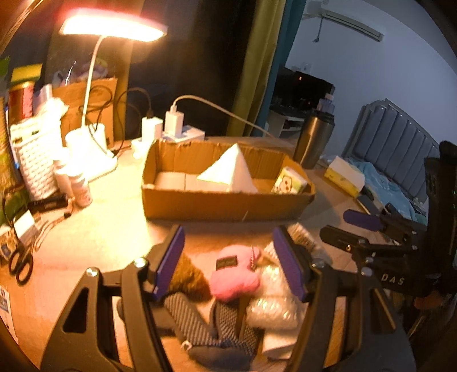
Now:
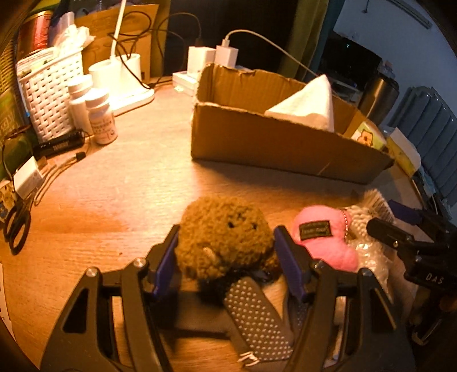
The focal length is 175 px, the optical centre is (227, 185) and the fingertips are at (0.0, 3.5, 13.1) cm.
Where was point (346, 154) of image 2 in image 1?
[259, 204]
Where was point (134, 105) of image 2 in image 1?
[102, 172]
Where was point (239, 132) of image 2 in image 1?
[172, 202]
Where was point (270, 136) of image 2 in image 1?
[193, 202]
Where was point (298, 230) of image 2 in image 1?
[216, 263]
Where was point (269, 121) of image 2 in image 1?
[189, 194]
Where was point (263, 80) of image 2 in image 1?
[197, 148]
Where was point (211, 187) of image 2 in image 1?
[159, 238]
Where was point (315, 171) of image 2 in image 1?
[239, 218]
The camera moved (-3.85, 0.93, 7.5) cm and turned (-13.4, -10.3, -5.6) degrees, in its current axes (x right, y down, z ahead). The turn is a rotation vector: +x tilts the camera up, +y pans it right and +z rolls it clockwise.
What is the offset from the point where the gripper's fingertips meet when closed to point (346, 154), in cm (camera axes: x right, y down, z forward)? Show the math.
In image 1: (259, 204)
Lens distortion: too large to triangulate
Depth by eye ≈ 15.1 cm
Right of the camera ≈ 12.5 cm
Down from the camera ≈ -3.2 cm
From the fingertips = (right, down, depth) - fingertips = (12.5, -3.2, 15.1) - (0.0, 3.5, 13.1) = (12.5, -6.7, 2.0) cm
Would closing now pinch that exact spot? no
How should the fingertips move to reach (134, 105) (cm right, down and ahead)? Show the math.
In image 1: (102, 172)
Lens distortion: too large to triangulate
Depth by eye ≈ 21.6 cm
Right of the camera ≈ -13.9 cm
Down from the camera ≈ -11.9 cm
From the fingertips = (right, down, depth) - fingertips = (-13.9, -11.9, 21.6) - (0.0, 3.5, 13.1) = (-13.9, -15.4, 8.5) cm
Would closing now pinch that exact spot? no
